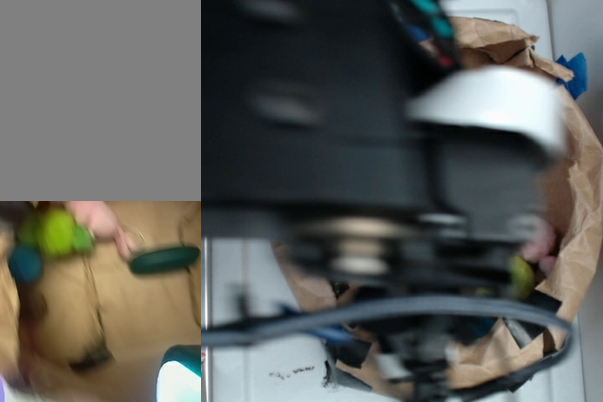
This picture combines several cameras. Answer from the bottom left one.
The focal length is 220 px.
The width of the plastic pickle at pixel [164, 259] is 23 millimetres.
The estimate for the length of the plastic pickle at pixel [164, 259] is 69 millimetres.
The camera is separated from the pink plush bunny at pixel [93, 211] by 200 millimetres.
